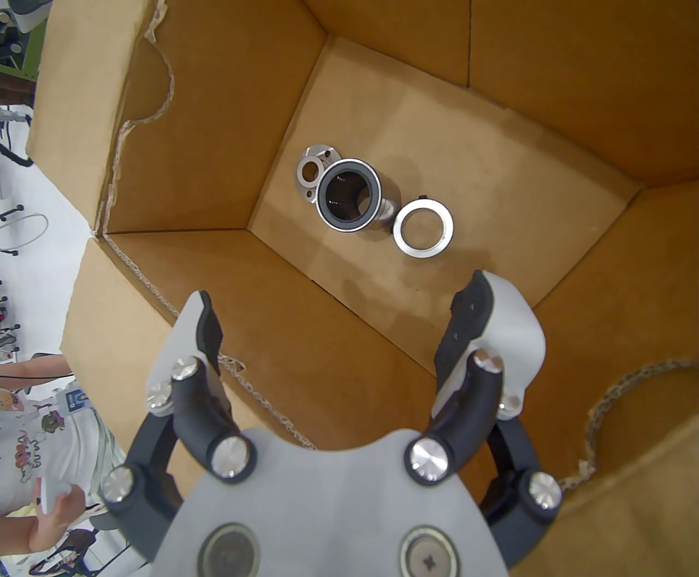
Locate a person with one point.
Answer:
[39,453]

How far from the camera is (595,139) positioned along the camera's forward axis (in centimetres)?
15.3

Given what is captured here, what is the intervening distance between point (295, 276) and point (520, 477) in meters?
0.247

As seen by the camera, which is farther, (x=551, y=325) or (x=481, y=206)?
(x=481, y=206)

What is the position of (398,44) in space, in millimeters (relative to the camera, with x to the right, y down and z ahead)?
(47, -181, 190)

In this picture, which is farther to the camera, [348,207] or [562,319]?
[348,207]

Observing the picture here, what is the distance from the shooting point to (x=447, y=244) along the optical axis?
219 mm

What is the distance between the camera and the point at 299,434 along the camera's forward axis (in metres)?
0.139

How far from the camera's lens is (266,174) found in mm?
289

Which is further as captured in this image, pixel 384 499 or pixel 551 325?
pixel 551 325

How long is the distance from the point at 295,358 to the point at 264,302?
0.196 ft

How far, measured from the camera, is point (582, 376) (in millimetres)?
114

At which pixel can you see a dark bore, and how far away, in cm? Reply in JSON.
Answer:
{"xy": [349, 195], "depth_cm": 22.1}

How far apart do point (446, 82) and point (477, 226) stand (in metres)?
0.122

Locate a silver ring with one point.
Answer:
(424, 227)

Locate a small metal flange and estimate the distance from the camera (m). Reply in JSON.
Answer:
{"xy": [311, 171], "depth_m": 0.256}

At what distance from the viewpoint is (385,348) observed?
0.253 m

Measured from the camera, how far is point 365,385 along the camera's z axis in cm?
19.5

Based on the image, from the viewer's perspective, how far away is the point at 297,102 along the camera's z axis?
261mm

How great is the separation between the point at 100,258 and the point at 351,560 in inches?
9.28

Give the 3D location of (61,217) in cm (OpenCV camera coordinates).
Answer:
(-198.5, -43.8, 175.4)
